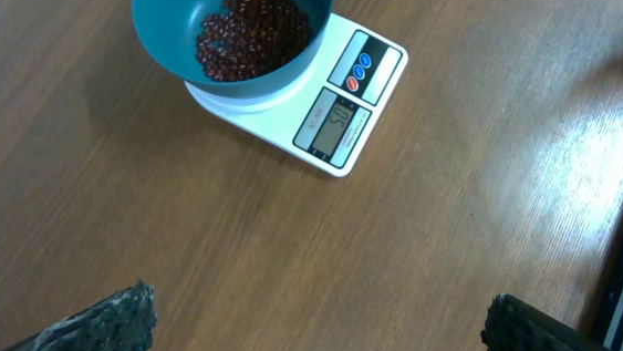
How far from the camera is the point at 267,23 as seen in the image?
1.172 feet

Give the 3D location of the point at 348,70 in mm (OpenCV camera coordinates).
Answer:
(37, -107, 366)

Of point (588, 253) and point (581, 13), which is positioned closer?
point (588, 253)

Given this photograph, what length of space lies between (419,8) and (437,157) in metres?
0.175

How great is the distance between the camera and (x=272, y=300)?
33.8cm

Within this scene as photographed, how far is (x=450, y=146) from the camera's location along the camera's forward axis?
1.179 ft

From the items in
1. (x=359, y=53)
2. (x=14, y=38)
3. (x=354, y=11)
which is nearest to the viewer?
(x=359, y=53)

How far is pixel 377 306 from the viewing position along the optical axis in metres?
0.329

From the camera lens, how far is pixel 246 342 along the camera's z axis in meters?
0.331

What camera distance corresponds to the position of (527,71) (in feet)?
1.220

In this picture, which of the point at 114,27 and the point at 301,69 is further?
the point at 114,27

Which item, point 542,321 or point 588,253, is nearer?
point 542,321

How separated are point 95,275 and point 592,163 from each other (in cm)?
50.5

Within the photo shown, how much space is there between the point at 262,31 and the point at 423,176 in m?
0.213

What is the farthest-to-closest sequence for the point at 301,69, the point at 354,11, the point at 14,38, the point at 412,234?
the point at 14,38 > the point at 354,11 > the point at 412,234 > the point at 301,69

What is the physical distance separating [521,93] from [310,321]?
315 millimetres

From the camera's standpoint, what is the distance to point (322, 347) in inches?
12.76

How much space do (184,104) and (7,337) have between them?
0.927 feet

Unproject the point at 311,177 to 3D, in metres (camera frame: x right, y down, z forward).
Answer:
(0.000, 0.002, 0.364)

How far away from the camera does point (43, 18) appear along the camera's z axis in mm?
439

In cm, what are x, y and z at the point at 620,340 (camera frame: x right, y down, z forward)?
(26.4, 14.1, 29.0)

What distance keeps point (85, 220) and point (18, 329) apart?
11.7 centimetres

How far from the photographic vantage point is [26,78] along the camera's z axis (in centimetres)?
42.1
